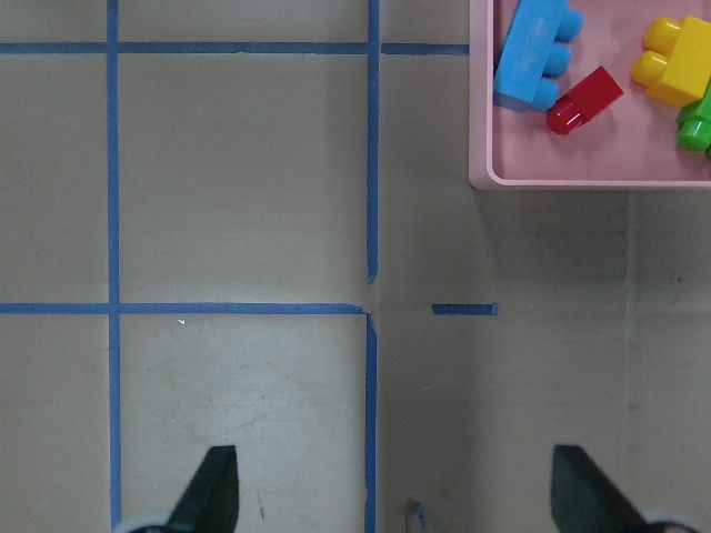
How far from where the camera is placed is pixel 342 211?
1.554 feet

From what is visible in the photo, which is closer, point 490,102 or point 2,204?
point 490,102

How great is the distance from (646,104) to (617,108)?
0.086 ft

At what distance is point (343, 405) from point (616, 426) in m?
0.257

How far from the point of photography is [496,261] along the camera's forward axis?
47.7 centimetres

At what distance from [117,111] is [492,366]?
1.356ft

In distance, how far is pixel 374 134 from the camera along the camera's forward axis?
1.539 ft

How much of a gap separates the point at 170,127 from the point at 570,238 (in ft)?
1.236

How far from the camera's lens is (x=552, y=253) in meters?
0.477

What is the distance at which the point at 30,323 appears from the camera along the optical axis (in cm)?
47.7

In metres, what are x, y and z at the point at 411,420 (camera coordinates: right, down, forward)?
(0.044, 0.144, 0.484)

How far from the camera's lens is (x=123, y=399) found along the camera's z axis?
1.576 feet

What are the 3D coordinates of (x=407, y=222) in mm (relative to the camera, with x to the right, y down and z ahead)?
(39, -39, 475)

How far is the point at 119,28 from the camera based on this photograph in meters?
0.462

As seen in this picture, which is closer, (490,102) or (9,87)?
(490,102)

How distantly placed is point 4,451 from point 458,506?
1.401ft

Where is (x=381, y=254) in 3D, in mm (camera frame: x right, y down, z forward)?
(16, -10, 476)

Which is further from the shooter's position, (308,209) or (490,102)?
(308,209)

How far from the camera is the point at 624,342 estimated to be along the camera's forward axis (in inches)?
19.00

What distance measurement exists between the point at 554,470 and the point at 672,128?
44.0cm

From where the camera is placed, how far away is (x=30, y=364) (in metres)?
0.478
